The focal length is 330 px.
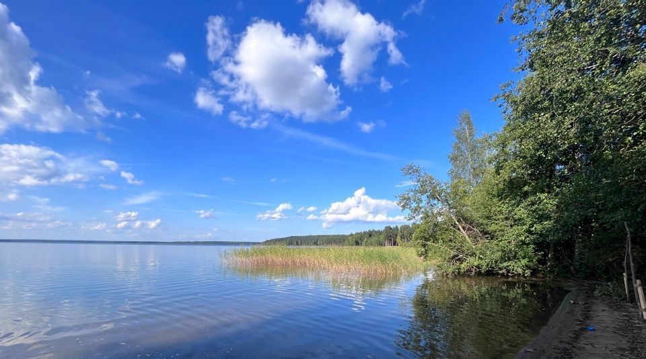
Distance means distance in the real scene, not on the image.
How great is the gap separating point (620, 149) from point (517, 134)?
358cm

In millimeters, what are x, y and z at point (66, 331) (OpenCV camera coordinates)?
(-6610, 3926, 8562)

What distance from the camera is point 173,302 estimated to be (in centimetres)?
1246

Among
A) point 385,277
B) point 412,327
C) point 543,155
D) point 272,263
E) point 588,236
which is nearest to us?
point 412,327

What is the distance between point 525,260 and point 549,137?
9880mm

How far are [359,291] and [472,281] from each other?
8583mm

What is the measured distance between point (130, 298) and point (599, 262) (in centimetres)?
2067

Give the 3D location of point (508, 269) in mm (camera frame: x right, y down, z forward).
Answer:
(11161, 5388, 19969)

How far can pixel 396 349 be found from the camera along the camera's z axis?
24.4 ft

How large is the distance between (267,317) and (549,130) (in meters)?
10.8

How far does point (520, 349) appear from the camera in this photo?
7.21m

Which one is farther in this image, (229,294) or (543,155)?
(229,294)

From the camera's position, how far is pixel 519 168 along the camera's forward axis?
15000mm

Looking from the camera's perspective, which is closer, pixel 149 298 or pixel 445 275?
pixel 149 298

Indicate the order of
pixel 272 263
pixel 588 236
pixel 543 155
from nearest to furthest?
pixel 543 155 → pixel 588 236 → pixel 272 263

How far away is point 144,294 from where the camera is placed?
557 inches

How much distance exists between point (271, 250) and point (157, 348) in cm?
2056

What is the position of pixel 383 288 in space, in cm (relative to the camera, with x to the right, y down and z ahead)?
(302, 546, 1661)

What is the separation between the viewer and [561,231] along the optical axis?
559 inches

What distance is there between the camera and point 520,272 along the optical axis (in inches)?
771

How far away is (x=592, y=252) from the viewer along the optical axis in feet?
51.8

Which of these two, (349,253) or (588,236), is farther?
(349,253)

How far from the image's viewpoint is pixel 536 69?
1262 centimetres
